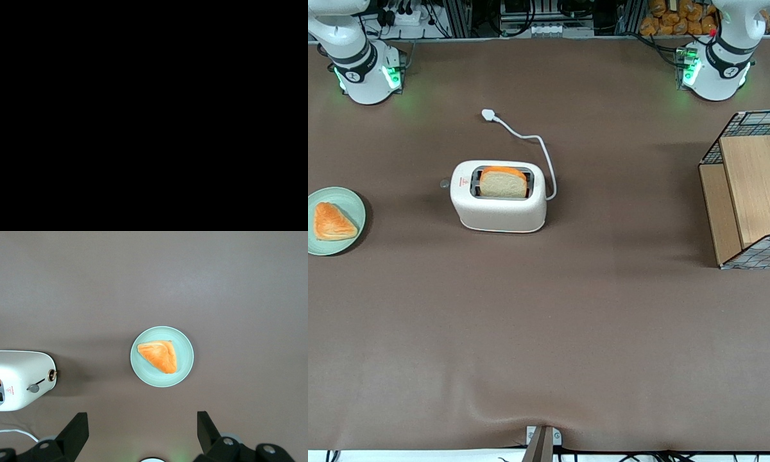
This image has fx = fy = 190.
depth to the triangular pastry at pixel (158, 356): 56.3 cm
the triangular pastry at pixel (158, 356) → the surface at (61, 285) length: 37.8 cm
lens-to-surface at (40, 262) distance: 56.2 cm
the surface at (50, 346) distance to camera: 61.4 cm
